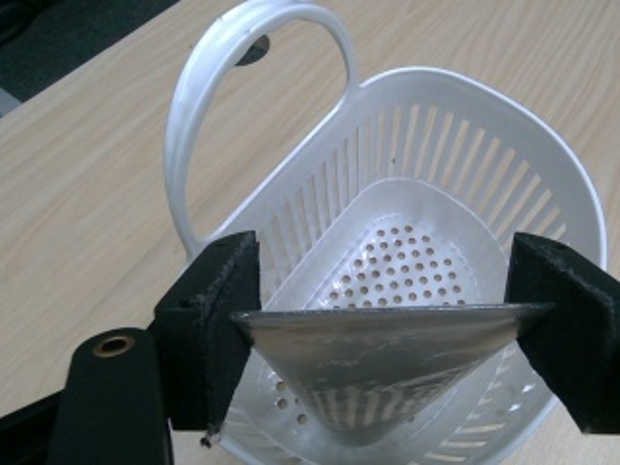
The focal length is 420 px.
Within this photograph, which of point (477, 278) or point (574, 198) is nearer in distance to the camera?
point (574, 198)

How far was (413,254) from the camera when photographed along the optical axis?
0.243 metres

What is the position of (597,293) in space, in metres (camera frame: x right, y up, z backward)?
(0.048, -0.010, -0.066)

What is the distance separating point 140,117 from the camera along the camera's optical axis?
1.022 ft

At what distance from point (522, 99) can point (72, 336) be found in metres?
0.330

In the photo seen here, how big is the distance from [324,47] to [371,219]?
6.73 inches

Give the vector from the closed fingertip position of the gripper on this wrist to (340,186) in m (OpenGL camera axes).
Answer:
(-0.005, 0.028, -0.090)

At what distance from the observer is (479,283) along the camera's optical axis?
225mm

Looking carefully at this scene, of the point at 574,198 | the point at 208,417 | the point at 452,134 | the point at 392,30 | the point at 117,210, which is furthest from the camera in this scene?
the point at 392,30

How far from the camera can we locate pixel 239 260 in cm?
9.0

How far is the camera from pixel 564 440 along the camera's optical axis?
0.623 ft

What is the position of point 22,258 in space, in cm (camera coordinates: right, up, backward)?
(-16.8, -1.5, -26.0)

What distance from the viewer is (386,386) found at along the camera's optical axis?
0.295ft

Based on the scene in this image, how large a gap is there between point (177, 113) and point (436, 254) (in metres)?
0.176

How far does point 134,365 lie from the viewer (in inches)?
2.51

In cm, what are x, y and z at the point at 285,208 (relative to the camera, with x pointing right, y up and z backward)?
(-0.9, 1.0, -17.0)

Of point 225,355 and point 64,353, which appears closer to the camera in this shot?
point 225,355

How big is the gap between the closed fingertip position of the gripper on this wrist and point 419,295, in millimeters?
127

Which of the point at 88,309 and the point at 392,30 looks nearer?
the point at 88,309

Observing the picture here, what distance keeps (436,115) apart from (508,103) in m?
0.033

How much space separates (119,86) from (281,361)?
0.314 m

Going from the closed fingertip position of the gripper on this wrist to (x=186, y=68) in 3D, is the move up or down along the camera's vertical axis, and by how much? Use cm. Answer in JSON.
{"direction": "up", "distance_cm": 4.6}

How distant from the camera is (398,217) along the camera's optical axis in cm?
25.1

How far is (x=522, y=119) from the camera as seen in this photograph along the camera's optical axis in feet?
0.525

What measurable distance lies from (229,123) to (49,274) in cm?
14.7

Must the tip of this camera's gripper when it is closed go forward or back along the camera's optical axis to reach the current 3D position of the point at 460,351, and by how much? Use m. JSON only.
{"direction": "back", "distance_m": 0.034}

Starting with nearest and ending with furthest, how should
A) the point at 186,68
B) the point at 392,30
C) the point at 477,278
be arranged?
the point at 186,68, the point at 477,278, the point at 392,30
